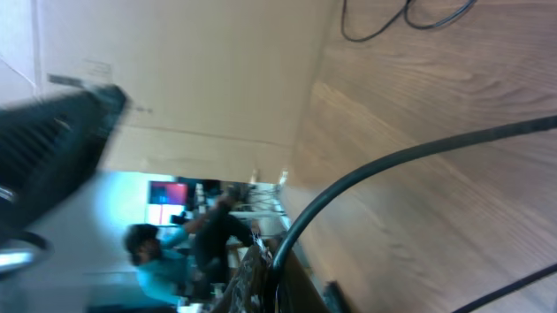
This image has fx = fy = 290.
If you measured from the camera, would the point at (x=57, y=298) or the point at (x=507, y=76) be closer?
The point at (x=507, y=76).
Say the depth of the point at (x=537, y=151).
Roughly 12.4 in.
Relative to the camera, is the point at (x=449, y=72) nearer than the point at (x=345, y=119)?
Yes.
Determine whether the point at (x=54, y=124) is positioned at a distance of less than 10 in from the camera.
Yes.
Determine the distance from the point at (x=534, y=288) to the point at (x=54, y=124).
Roughly 17.8 in.
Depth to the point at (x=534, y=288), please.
Roughly 12.1 in.
